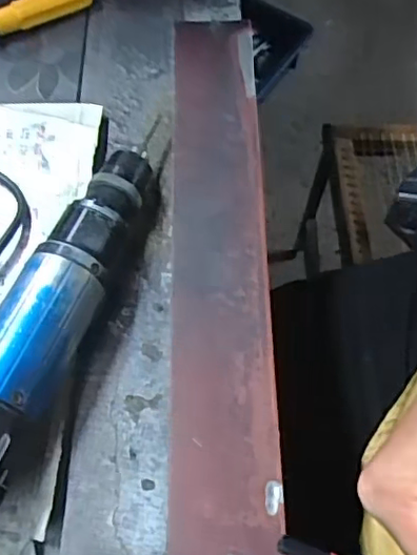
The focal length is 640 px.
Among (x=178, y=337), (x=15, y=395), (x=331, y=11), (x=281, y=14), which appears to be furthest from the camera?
(x=331, y=11)

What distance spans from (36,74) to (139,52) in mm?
65

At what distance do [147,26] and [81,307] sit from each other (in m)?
0.222

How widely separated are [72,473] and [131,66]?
24.9 cm

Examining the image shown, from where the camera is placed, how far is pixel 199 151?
365mm

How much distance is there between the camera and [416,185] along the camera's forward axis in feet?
0.850

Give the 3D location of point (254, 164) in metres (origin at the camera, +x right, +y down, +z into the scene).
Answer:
(0.025, -0.063, 0.362)

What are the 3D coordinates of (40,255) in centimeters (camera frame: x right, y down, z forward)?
(-7.6, -1.0, 28.7)

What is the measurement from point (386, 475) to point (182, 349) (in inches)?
4.78

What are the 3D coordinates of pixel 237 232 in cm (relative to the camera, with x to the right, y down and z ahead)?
(1.5, -2.3, 33.8)

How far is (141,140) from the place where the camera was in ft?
1.201

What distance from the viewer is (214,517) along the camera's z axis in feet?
0.875

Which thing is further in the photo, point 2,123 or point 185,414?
point 2,123

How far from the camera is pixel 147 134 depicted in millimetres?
371

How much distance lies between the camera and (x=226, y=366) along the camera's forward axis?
30.2 cm

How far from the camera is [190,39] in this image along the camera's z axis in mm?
411

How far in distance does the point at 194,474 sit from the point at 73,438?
58 millimetres

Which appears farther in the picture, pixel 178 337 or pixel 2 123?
pixel 2 123

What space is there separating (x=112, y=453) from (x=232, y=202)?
0.489ft

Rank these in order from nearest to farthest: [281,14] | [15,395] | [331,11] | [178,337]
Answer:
1. [15,395]
2. [178,337]
3. [281,14]
4. [331,11]

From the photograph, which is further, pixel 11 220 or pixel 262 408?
pixel 11 220

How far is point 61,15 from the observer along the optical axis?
0.411m

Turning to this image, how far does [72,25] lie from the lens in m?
0.413
